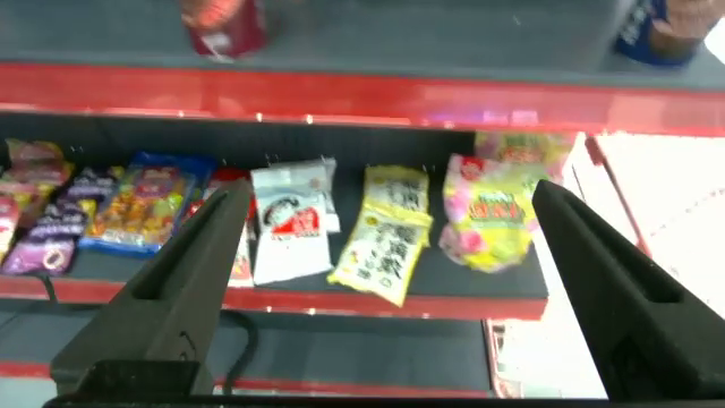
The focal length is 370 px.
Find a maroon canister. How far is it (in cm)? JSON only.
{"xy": [224, 22], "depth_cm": 29.1}
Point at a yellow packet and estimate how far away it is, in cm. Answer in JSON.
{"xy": [389, 237], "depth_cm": 68.3}
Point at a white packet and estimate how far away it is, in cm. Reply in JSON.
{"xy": [292, 248], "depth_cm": 66.2}
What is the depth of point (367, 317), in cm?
101.6
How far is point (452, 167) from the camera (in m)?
0.585
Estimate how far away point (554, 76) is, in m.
0.305
